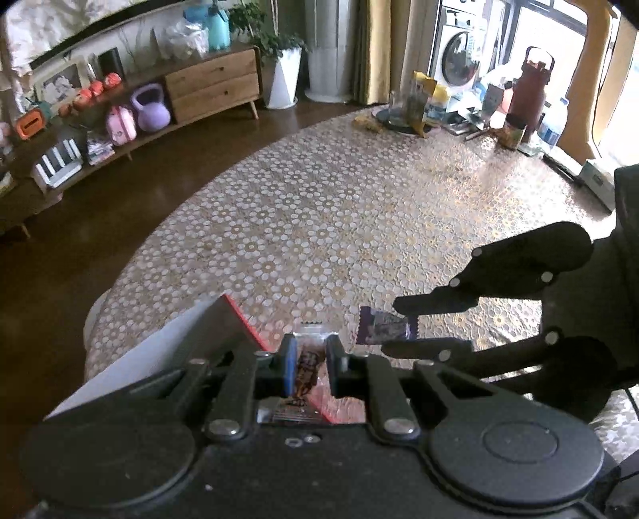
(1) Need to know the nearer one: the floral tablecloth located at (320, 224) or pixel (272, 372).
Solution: pixel (272, 372)
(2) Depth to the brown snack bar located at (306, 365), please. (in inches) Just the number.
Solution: 5.5
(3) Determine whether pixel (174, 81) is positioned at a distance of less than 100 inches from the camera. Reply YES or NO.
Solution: YES
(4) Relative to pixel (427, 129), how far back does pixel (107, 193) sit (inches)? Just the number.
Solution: 25.5
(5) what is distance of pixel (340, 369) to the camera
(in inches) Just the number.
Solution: 4.1
